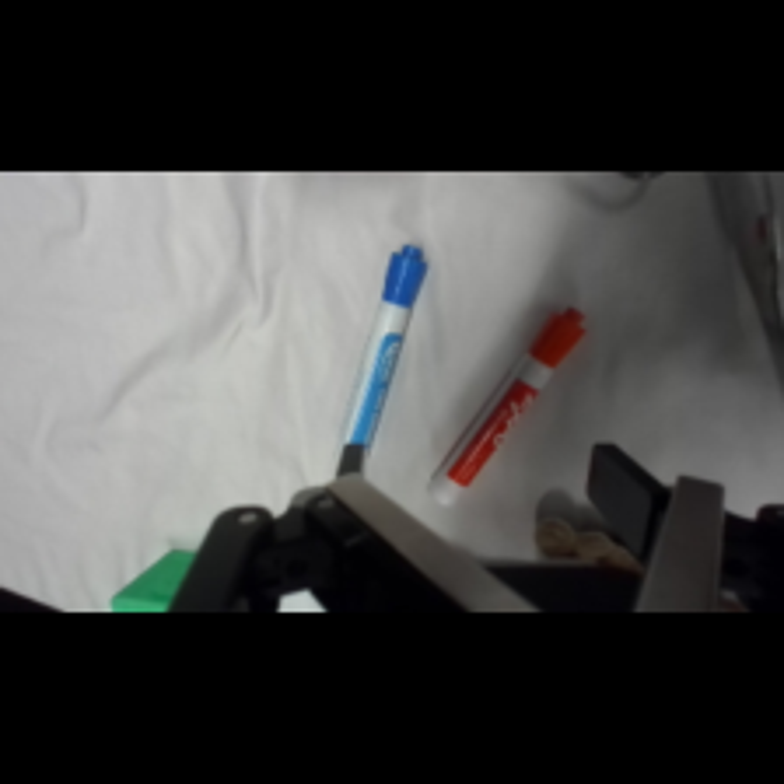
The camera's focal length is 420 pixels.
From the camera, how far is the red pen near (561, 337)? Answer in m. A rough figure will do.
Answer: 0.20m from the camera.
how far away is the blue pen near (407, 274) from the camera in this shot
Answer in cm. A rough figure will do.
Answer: The blue pen near (407, 274) sits about 21cm away.
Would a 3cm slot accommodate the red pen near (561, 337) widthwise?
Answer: Yep.
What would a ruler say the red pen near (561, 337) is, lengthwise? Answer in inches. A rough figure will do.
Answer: Around 5in long.
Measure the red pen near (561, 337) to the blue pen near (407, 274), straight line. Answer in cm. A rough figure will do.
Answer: Approximately 8cm.
